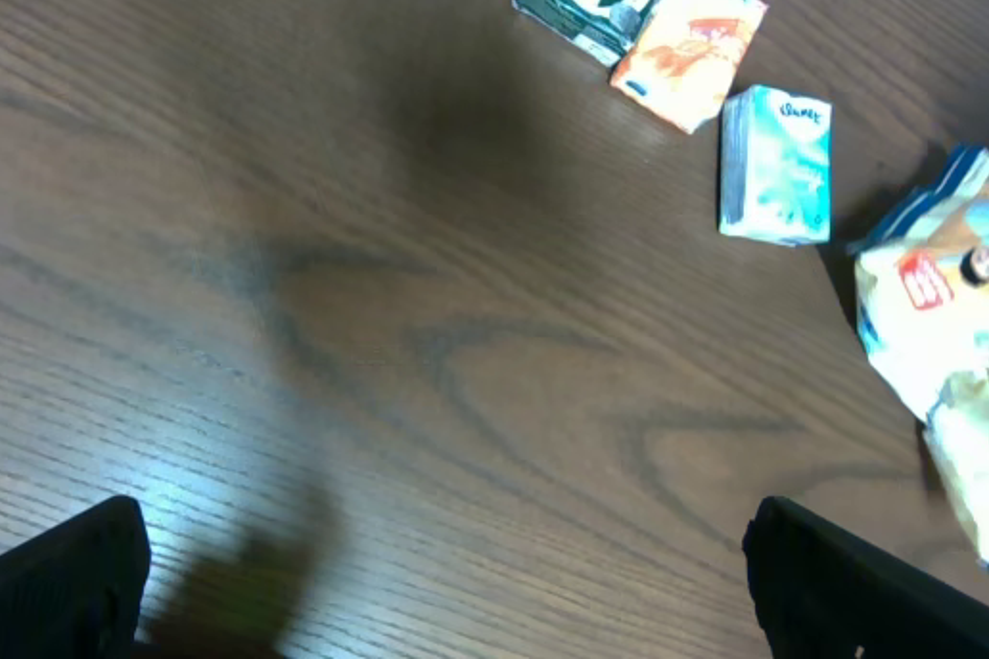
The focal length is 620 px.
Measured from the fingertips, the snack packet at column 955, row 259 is 36.2 cm away.
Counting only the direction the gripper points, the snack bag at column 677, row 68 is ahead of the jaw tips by 25.3 cm.
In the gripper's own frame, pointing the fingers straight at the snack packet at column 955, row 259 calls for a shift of 27.2 cm right and 4.4 cm down.
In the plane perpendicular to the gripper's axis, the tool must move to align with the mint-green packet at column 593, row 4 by 7.2 cm right and 7.6 cm up.
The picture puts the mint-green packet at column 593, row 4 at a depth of 29.0 cm.
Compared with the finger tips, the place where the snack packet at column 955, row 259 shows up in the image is higher.
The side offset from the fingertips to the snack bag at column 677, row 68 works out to 11.5 cm right.
